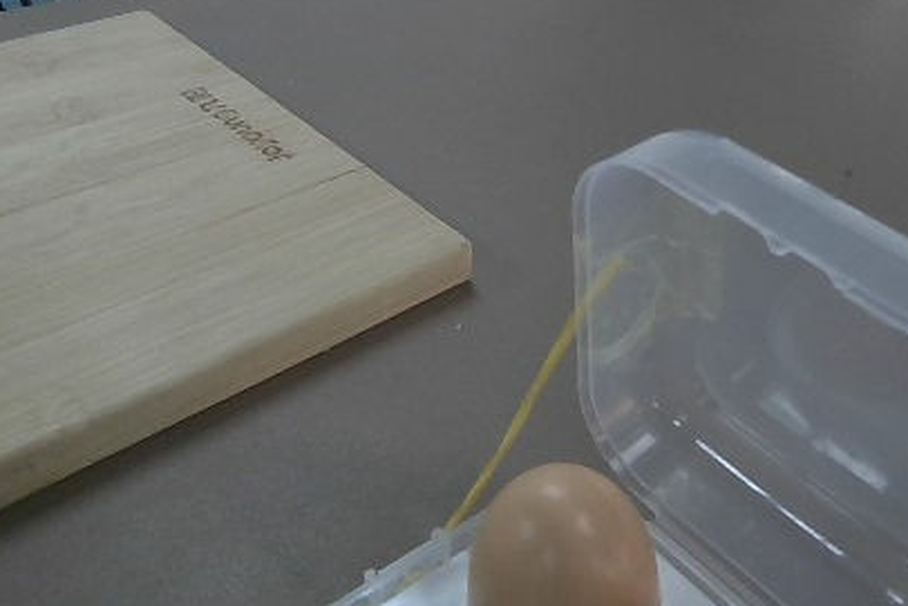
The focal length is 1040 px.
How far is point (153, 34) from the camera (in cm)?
47.0
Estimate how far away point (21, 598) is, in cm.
25.6
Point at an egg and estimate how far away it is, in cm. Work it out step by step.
Location: (562, 560)
Opposite edges: (468, 575), (656, 575)
Size in pixels = 656 − 468 = 188 px
Actual size ≈ 4.1 cm
Distance from the camera = focal length × actual size / size in pixels = 1040 × 4.1 / 188 = 22.7 cm
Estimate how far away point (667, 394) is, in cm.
26.5
